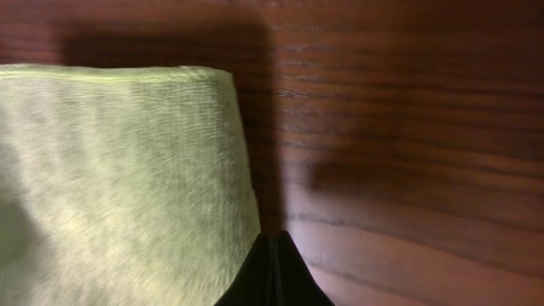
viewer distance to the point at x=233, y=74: 11 cm
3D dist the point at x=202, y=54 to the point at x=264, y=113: 4 cm
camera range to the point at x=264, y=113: 11 cm
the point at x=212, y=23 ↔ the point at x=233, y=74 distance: 2 cm
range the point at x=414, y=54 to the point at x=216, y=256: 10 cm
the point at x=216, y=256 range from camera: 10 cm
